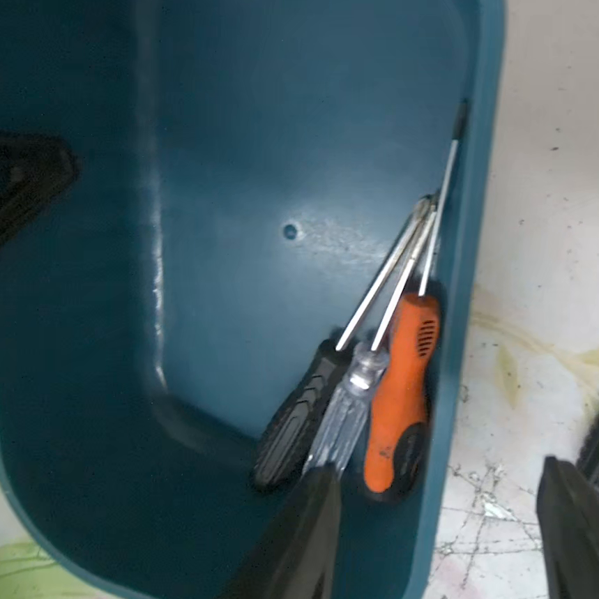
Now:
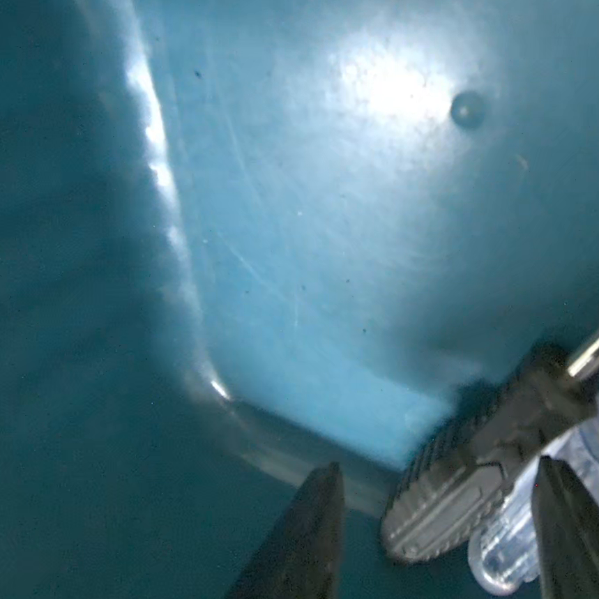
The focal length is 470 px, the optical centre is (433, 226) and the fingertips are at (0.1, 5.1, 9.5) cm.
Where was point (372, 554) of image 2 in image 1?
[248, 490]
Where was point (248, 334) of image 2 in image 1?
[187, 357]
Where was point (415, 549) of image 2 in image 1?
[267, 472]
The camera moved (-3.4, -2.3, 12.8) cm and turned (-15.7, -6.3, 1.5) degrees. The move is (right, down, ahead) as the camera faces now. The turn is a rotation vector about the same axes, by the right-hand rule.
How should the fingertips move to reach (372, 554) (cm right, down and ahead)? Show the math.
In image 1: (248, 490)
Lens distortion: small
Corrected for the turn = (248, 490) rotated by (15.7, 6.3, -1.5) degrees = (325, 338)
Shift in y = 338 − 554 = -216 px
Pixels from centre = 338 − 226 = 112 px
Depth = (focal length × move down − pixels from centre × move ahead) ÷ shift = (470 × (-2.3) − 112 × 12.8) ÷ (-216) = (-1081 − 1433.6) ÷ (-216) = -2514.6 ÷ (-216) = 11.6 cm
Right of the camera ≈ -1.5 cm
Down from the camera ≈ 7.6 cm
From the fingertips = (right, down, depth) − fingertips = (-1.5, 7.6, 11.6) − (0.1, 5.1, 9.5) = (-1.6, 2.5, 2.1) cm
Between the fingers? no
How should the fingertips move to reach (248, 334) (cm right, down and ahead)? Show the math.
In image 1: (187, 357)
Lens distortion: small, but non-square pixels can throw off triangulation
Depth by eye ≈ 12.1 cm
Right of the camera ≈ -4.8 cm
Down from the camera ≈ 2.6 cm
From the fingertips = (right, down, depth) − fingertips = (-4.8, 2.6, 12.1) − (0.1, 5.1, 9.5) = (-4.9, -2.5, 2.6) cm
Between the fingers? no
